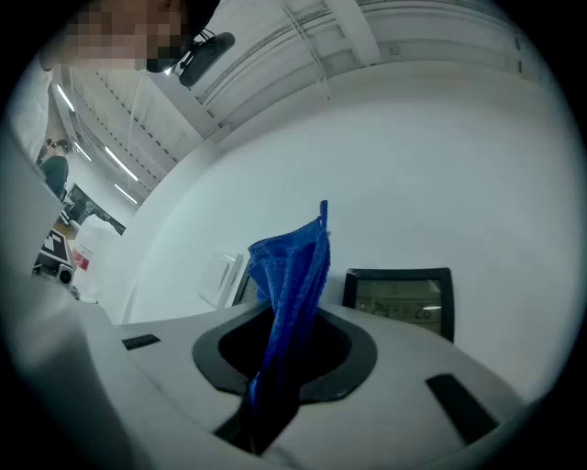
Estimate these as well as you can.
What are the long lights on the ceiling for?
They are used to light up the room.
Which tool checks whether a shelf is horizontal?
A spirit level
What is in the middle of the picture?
It is a piece of crumpled blue fabric.
I need the actual distance from the spot at (345, 290) to the cloth at (291, 295), not the on-screen one. Measure in centimeters. Roughly is fine. Digits only.
6
Which one is closer to the lens, the cloth at (291, 295) or the spot at (185, 184), in this image?
cloth at (291, 295)
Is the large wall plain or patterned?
Plain
Depth reading at the spot at (342, 247)? Measure in centimeters. Roughly is fine. Digits only.
14
